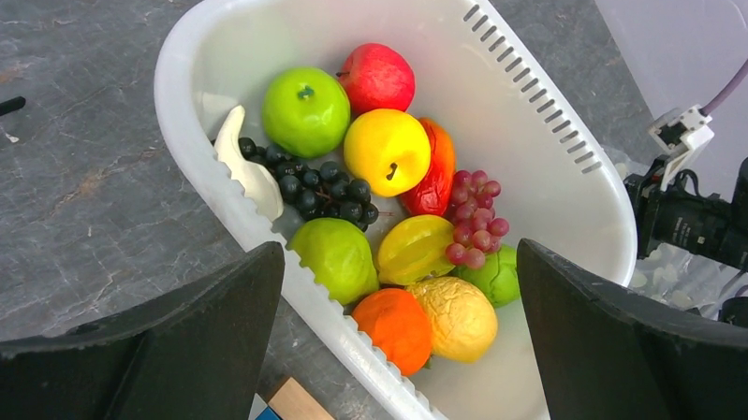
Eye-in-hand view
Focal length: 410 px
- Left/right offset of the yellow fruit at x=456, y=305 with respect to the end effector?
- 4.6 cm right
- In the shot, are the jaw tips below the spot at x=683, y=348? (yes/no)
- no
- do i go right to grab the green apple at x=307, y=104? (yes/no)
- no
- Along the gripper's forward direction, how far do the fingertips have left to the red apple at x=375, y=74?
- approximately 24.0 cm
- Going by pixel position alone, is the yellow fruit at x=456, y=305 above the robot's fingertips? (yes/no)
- no
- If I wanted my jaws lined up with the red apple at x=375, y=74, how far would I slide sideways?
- 2.2 cm left
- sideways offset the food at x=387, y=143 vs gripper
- 1.1 cm left
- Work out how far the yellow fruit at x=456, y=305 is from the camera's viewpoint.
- approximately 33.7 cm
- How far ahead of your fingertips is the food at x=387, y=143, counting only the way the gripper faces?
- approximately 16.7 cm
